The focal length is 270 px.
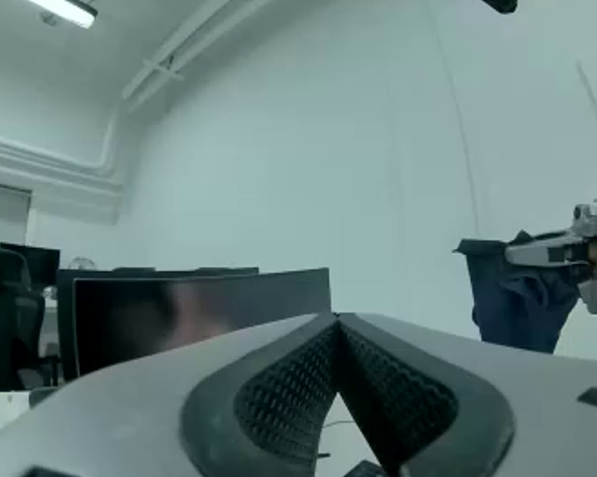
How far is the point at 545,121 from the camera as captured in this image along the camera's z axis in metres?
0.686

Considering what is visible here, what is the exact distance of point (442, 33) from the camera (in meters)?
0.896

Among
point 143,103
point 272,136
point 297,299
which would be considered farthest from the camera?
point 143,103

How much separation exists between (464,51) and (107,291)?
1.376 m

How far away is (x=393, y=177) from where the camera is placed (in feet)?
3.446

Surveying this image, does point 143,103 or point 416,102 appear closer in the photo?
point 416,102

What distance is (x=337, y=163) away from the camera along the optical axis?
3.997ft

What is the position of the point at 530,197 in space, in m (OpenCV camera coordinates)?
(0.792, -0.106, 0.739)

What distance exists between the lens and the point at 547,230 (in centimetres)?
70.9

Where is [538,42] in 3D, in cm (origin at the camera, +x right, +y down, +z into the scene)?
(95.0, -73.7, 65.6)

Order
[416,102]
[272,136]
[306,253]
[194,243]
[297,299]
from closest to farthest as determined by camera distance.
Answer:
[297,299], [416,102], [306,253], [272,136], [194,243]

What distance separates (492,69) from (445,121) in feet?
0.992

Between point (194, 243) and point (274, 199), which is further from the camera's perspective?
point (194, 243)

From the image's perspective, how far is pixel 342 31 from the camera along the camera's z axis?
122.5cm

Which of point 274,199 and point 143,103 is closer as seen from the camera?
point 274,199

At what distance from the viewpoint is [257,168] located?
1.548 m

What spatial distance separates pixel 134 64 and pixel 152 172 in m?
1.204

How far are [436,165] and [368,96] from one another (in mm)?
481

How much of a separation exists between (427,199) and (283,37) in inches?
57.36

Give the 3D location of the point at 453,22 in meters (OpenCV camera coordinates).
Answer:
(0.691, -0.951, 0.861)

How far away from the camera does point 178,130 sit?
7.272 feet

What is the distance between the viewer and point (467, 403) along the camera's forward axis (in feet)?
0.177

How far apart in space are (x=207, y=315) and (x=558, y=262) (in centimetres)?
53.4
